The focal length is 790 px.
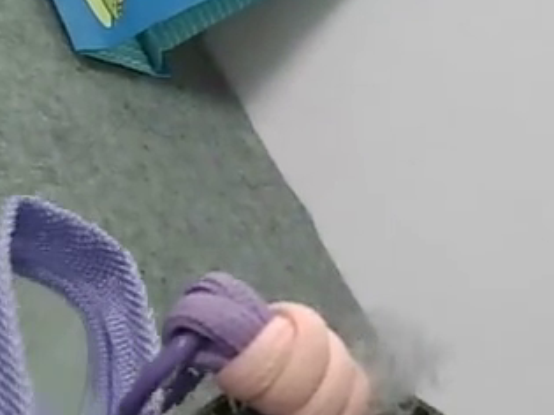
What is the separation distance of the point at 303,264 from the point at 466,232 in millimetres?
124

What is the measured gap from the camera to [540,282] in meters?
0.513

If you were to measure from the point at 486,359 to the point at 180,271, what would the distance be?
8.61 inches

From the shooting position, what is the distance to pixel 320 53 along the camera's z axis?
0.630 metres

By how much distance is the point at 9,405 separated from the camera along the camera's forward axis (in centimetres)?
14.3

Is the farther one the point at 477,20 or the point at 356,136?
the point at 356,136

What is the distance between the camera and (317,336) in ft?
0.335

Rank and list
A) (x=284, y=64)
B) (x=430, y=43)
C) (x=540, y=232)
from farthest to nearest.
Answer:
(x=284, y=64), (x=430, y=43), (x=540, y=232)

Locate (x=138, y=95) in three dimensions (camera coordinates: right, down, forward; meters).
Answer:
(-0.098, -0.079, 0.596)

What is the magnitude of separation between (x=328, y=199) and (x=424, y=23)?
0.153 meters

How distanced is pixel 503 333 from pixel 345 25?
0.262 meters

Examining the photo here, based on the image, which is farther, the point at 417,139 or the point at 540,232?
the point at 417,139

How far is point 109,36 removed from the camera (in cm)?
57.6

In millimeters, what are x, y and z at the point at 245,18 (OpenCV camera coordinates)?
(-25, -156, 678)

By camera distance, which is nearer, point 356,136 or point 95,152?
point 95,152

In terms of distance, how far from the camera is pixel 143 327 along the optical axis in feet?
0.555

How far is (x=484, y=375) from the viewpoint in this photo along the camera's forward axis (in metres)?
0.539

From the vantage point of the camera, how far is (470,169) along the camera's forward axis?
54.6 cm

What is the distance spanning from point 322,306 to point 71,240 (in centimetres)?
41.3

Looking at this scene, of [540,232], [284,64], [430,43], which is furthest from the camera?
[284,64]

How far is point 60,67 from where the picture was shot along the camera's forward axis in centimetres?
56.0

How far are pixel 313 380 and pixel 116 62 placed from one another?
1.703 feet

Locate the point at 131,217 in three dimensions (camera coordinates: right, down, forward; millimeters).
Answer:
(-89, 6, 508)
